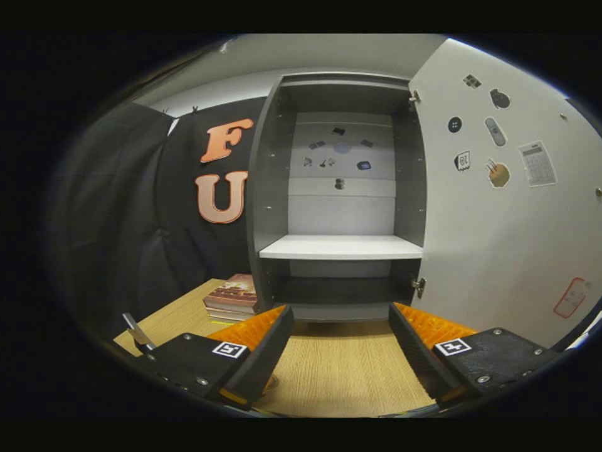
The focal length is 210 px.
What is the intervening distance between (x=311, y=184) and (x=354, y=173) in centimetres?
16.6

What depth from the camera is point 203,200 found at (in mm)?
1055

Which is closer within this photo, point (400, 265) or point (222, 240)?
point (400, 265)

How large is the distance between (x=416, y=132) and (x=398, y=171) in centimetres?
20.8

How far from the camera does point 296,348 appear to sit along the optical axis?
1.526 ft

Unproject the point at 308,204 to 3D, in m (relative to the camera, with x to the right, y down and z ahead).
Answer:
(0.027, -0.087, 0.724)

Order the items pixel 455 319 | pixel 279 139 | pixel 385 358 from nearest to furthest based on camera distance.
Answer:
pixel 455 319, pixel 385 358, pixel 279 139

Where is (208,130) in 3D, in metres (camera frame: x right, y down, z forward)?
(-0.609, -0.660, 1.022)

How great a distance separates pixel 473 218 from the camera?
206mm

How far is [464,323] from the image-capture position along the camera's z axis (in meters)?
0.194

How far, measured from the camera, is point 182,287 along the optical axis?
1.190 meters

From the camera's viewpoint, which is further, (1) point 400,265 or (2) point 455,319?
(1) point 400,265

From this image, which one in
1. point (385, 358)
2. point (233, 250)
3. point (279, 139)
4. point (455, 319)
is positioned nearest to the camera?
point (455, 319)

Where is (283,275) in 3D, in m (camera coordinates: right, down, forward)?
(-0.066, 0.202, 0.701)

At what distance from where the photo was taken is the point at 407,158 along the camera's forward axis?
50.6cm

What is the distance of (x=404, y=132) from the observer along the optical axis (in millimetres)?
512

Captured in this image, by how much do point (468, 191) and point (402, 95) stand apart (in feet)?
1.610

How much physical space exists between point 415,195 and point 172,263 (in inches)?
57.66

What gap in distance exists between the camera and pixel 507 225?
0.134 metres

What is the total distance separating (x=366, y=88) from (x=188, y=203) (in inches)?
44.55

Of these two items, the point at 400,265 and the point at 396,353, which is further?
the point at 400,265

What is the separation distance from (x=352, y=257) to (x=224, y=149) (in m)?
0.984

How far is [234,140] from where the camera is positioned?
0.989 m
